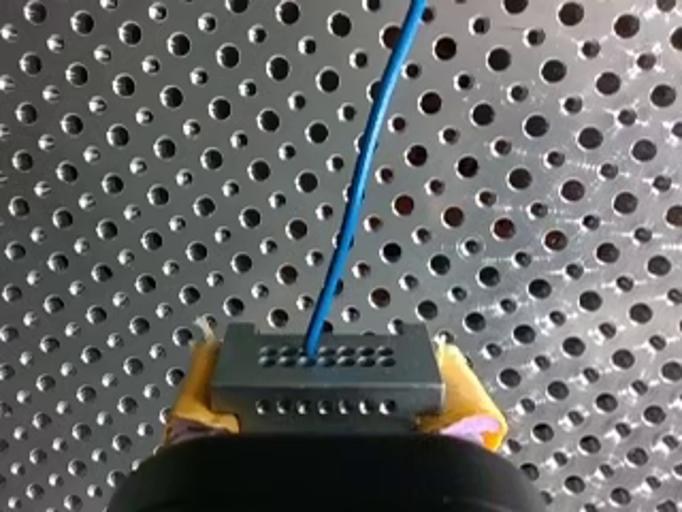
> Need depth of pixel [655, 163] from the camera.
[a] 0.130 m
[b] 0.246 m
b
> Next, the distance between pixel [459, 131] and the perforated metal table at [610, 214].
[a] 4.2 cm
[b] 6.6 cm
b
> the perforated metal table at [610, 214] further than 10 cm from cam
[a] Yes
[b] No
a
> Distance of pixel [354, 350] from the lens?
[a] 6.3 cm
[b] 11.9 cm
b
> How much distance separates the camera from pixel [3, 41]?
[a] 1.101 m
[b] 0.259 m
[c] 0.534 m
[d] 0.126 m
b
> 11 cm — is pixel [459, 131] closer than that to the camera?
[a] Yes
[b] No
b
